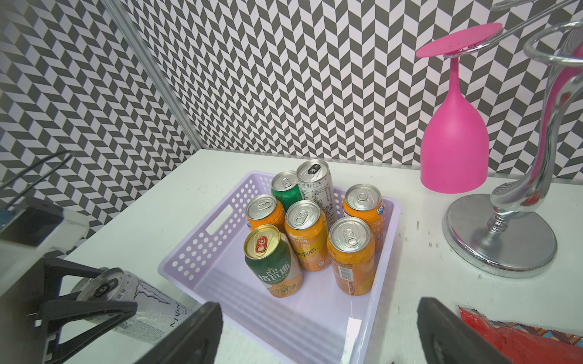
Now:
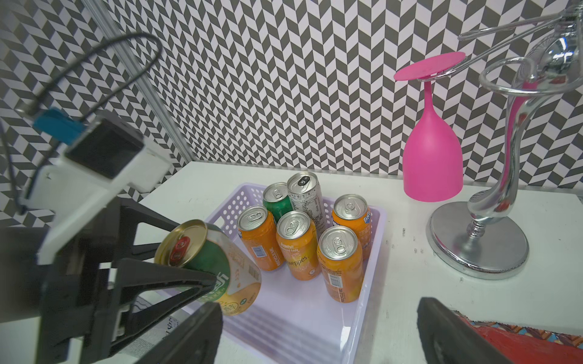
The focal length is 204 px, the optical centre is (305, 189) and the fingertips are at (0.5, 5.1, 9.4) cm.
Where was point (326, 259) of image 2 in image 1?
[337, 251]
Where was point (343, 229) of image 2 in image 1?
[355, 221]
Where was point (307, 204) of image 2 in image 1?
[317, 193]
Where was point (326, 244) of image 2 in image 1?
[337, 236]
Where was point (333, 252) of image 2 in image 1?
[344, 244]
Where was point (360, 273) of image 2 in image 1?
[372, 267]
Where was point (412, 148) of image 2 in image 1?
[433, 134]
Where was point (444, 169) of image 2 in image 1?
[467, 158]
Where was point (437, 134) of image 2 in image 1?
[462, 119]
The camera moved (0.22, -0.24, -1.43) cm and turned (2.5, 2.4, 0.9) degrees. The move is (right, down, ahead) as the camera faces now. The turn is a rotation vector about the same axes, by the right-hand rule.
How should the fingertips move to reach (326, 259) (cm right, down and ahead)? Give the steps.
In image 1: (337, 251)
Lens distortion: small
Corrected for the turn = (337, 251) rotated by (-2.5, -2.4, -0.9) degrees = (330, 260)
Shift in x = 330 - 326 = 4 px, too small to triangulate
Depth ≈ 27.2 cm
Right of the camera ≈ 2.9 cm
Down from the camera ≈ 8.6 cm
Offset = (right, down, depth) - fingertips = (2.9, 8.6, 27.2) - (0.5, 5.1, 9.4) = (2.4, 3.5, 17.8) cm
Would closing now pinch that exact spot? no
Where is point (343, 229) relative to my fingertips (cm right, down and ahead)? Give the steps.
In image 1: (355, 221)
Lens distortion: small
Corrected for the turn = (355, 221) rotated by (-2.5, -2.4, -0.9) degrees = (347, 229)
Shift in x = 347 - 343 = 4 px, too small to triangulate
Depth ≈ 29.5 cm
Right of the camera ≈ 5.6 cm
Down from the camera ≈ 5.4 cm
Offset = (right, down, depth) - fingertips = (5.6, 5.4, 29.5) - (0.5, 5.1, 9.4) = (5.1, 0.3, 20.1) cm
Would closing now pinch that exact spot? no
